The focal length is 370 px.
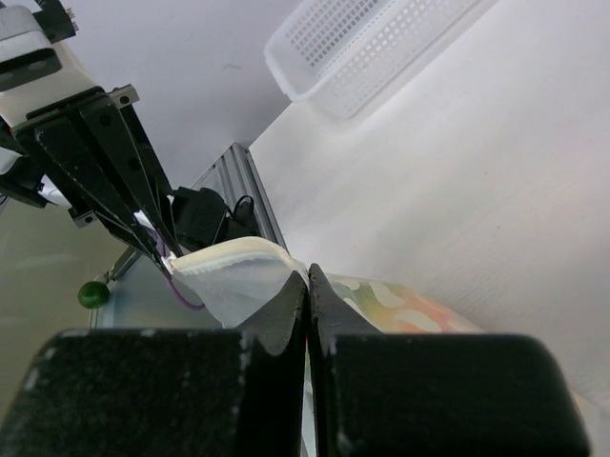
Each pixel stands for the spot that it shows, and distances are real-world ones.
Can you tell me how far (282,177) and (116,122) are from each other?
1.386ft

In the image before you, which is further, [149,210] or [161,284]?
[161,284]

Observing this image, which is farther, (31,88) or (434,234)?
(434,234)

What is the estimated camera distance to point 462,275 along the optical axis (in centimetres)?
37.6

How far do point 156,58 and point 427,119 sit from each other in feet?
1.703

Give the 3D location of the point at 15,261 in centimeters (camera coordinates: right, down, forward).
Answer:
(-88.8, 9.2, 111.4)

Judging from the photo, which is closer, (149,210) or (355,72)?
(149,210)

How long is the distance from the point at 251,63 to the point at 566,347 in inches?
27.70

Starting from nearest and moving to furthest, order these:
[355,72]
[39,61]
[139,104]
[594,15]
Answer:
[39,61] < [594,15] < [355,72] < [139,104]

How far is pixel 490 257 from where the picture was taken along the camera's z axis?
367 mm

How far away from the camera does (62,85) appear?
24.3 centimetres

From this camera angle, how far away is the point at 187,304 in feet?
2.096

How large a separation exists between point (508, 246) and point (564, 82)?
0.643ft

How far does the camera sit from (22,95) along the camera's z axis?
0.782 feet

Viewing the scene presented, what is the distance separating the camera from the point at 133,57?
0.685m

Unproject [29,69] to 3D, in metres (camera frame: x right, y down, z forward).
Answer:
(-0.172, -0.100, 0.227)

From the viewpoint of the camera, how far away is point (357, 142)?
0.571 m

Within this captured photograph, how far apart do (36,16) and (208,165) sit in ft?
2.220

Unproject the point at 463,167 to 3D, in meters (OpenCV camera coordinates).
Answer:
(0.180, -0.074, 0.431)

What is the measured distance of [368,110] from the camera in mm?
585

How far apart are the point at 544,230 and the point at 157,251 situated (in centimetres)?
34.0

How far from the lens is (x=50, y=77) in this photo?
9.40 inches

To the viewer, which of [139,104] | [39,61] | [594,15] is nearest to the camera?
[39,61]
